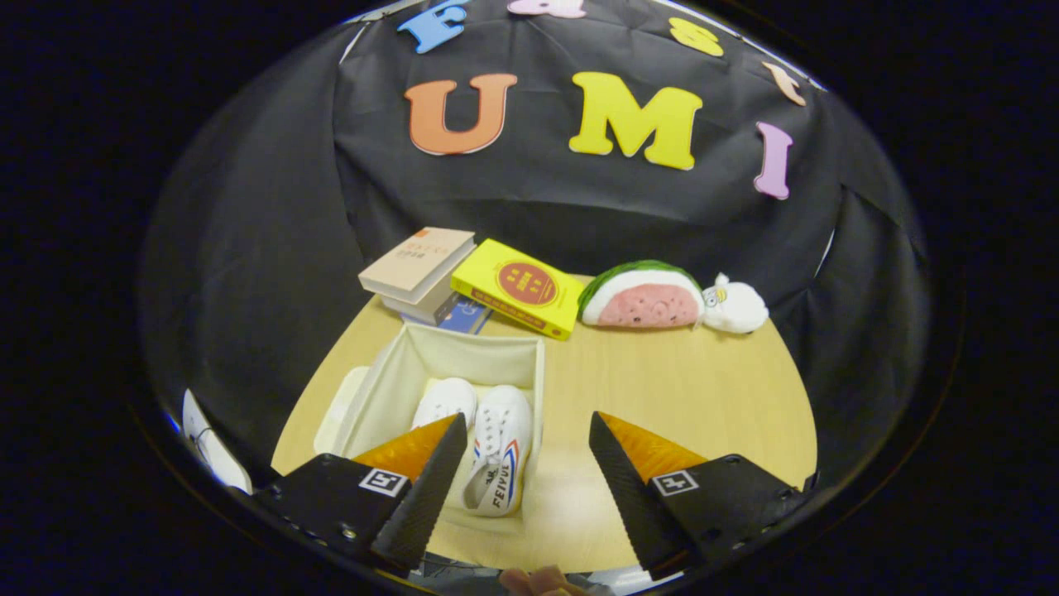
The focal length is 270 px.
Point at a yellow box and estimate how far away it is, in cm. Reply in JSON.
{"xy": [531, 292], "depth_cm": 55.3}
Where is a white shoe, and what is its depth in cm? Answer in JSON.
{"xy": [450, 398], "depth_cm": 37.2}
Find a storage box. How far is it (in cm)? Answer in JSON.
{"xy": [432, 354], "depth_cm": 38.4}
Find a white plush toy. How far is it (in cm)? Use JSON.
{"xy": [737, 311], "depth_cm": 50.1}
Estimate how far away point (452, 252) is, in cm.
59.5
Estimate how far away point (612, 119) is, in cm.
50.0
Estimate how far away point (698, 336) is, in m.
0.554
